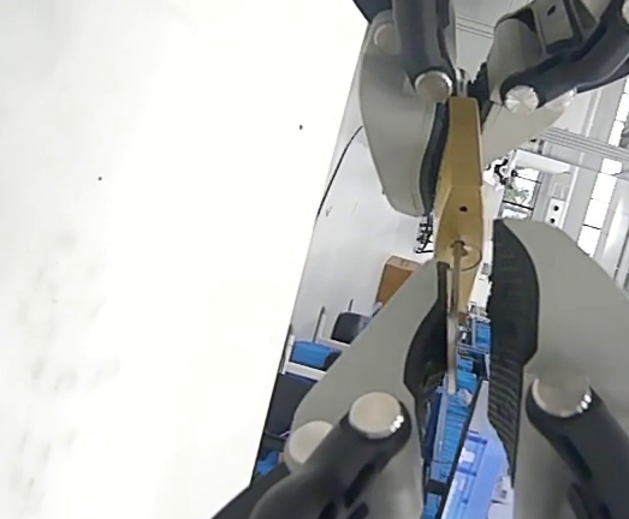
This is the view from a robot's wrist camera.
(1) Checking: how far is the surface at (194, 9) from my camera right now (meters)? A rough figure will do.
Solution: 0.26 m.
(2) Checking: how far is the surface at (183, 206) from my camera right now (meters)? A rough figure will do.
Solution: 0.30 m.
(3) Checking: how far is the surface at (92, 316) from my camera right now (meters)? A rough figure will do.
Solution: 0.26 m.
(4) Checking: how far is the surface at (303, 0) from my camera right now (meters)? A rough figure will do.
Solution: 0.36 m.
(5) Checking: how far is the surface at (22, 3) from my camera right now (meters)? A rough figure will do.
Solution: 0.19 m.
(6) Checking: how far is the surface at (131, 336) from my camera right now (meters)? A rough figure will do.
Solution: 0.29 m.
